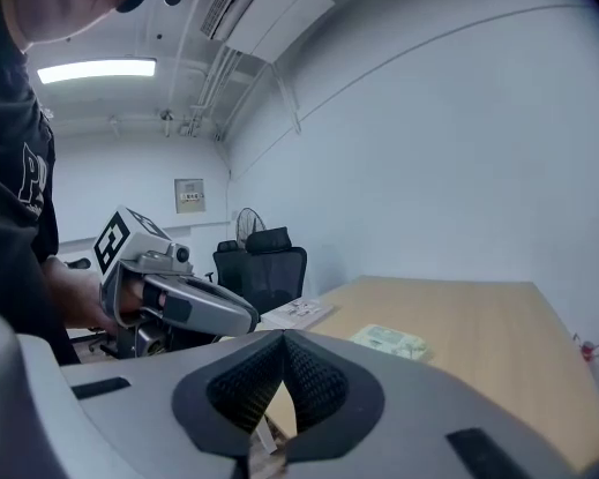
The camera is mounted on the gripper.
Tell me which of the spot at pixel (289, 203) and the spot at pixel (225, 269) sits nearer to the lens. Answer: the spot at pixel (289, 203)
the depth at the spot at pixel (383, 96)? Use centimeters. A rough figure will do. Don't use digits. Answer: ninety-one centimetres
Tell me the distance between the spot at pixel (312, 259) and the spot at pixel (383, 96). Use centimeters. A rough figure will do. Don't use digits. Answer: one hundred thirty-seven centimetres
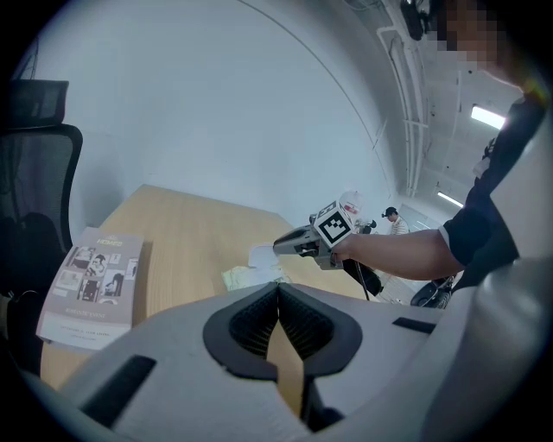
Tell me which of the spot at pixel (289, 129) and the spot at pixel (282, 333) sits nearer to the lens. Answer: the spot at pixel (282, 333)
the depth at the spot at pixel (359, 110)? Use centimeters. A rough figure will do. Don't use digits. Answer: one hundred twelve centimetres
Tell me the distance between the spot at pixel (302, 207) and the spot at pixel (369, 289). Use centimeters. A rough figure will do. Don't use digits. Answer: ninety-four centimetres
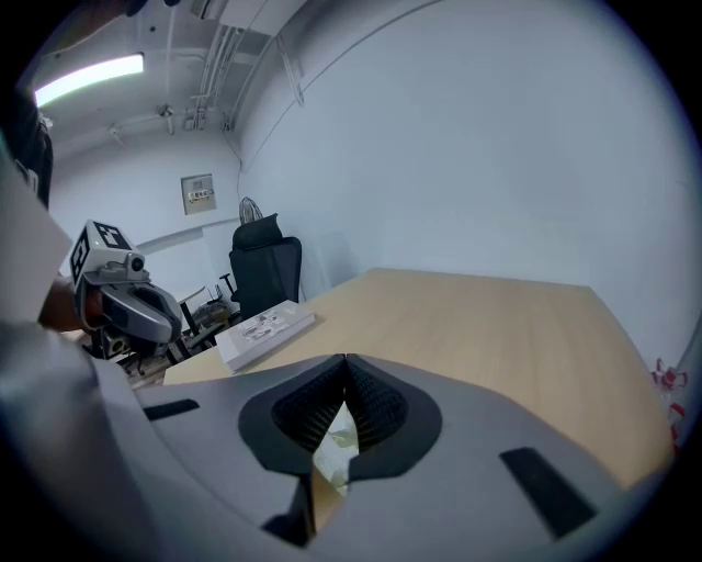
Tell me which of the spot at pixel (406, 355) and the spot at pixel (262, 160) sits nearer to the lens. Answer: the spot at pixel (406, 355)
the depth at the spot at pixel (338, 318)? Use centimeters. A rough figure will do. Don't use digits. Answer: forty-eight centimetres
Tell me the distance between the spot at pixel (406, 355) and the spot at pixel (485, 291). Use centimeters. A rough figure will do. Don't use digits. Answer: thirty-seven centimetres
